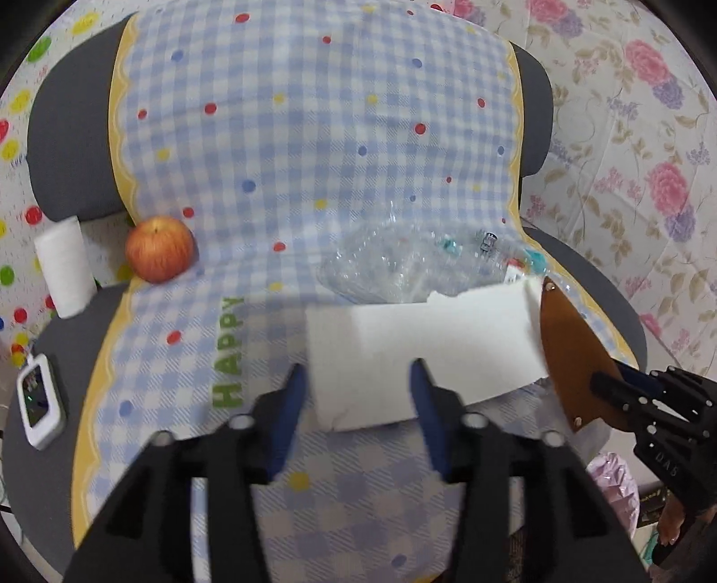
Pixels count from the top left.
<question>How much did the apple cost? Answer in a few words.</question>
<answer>Can't tell from the photo.</answer>
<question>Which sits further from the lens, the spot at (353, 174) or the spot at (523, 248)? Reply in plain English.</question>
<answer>The spot at (523, 248) sits farther back.</answer>
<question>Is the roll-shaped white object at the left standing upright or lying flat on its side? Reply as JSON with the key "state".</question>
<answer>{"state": "upright"}</answer>
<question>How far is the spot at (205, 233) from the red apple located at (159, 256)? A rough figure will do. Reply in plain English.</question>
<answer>Straight line: 7 centimeters.</answer>
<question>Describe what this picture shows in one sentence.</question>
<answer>Dark gripper fingers are in front of a surface covered with a blue and white checked, dotted cloth, which holds an apple, a white sheet and some clear plastic, with another black gripper holding a brown piece at the right.</answer>
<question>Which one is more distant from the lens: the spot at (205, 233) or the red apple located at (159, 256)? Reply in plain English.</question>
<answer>Farther: the spot at (205, 233)</answer>
